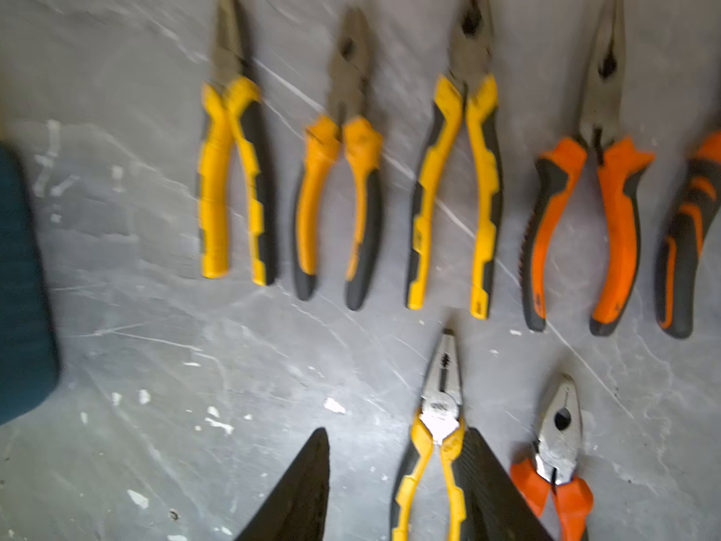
Is the yellow-handled pliers @ (231, 93) left or right of the gripper, and by how much? Report lengths in m. Return JSON. Count right as positive. -> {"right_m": -0.101}
What's the straight-line gap from fingertip to the orange-handled pliers @ (546, 474)? Report lengths in m. Return JSON. -> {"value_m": 0.134}
Along the gripper's pointing direction, how far is the fingertip plane from the yellow-handled pliers @ (231, 93)? Report lengths in m. Return JSON. -> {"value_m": 0.154}
